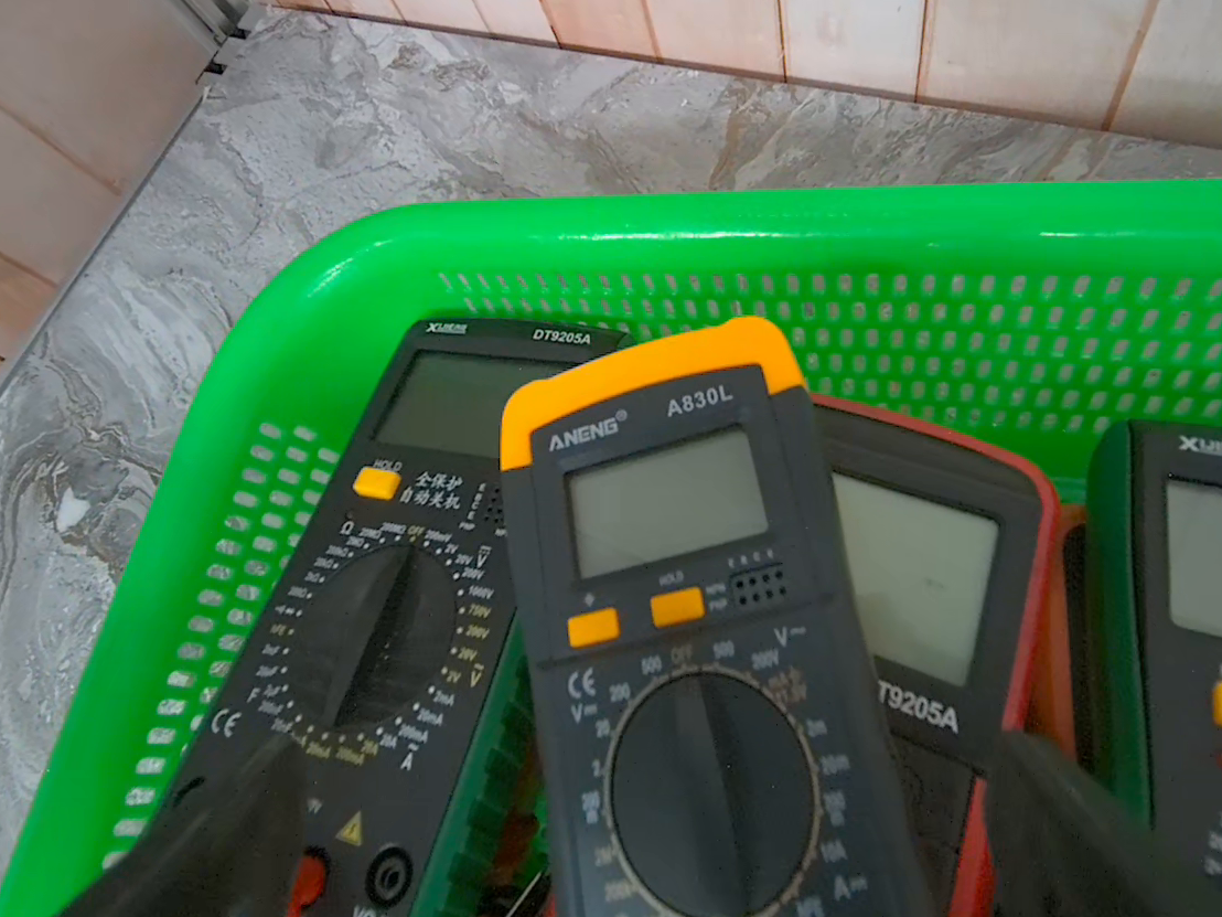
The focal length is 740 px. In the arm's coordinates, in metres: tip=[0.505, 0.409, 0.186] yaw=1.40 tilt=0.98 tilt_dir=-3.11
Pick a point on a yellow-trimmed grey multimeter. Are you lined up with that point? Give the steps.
Yellow-trimmed grey multimeter: at (741, 894)
Going straight down, the gripper lands at: (715, 785)
Error right in the picture ≈ 0.004 m
Error up in the picture ≈ -0.015 m
Picture right, in the arm's axes = (cos(yaw), sin(yaw)) = (cos(1.40), sin(1.40)) = (0.170, 0.985)
Picture up, in the arm's axes = (-sin(yaw), cos(yaw)) = (-0.985, 0.170)
Move = error right × picture right + error up × picture up = 0.004 × (0.170, 0.985) + (-0.015) × (-0.985, 0.170) = (0.015, 0.001) m
Goal = tip + move = (0.505, 0.409) + (0.015, 0.001) = (0.520, 0.410) m
Length of the move = √(0.015² + 0.001²) = 0.015 m
Lined up (within 0.02 m)? 0.015 < 0.02, so yes
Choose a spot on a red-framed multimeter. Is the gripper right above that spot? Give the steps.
Red-framed multimeter: at (947, 508)
Going straight down, the gripper lands at: (715, 785)
Error right in the picture ≈ 0.048 m
Error up in the picture ≈ 0.053 m
Picture right, in the arm's axes = (cos(yaw), sin(yaw)) = (cos(1.40), sin(1.40)) = (0.170, 0.985)
Picture up, in the arm's axes = (-sin(yaw), cos(yaw)) = (-0.985, 0.170)
Move = error right × picture right + error up × picture up = 0.048 × (0.170, 0.985) + 0.053 × (-0.985, 0.170) = (-0.044, 0.056) m
Goal = tip + move = (0.505, 0.409) + (-0.044, 0.056) = (0.461, 0.465) m
Length of the move = √((-0.044)² + 0.056²) = 0.071 m
Lined up (within 0.02 m)? 0.071 ≥ 0.02, so no
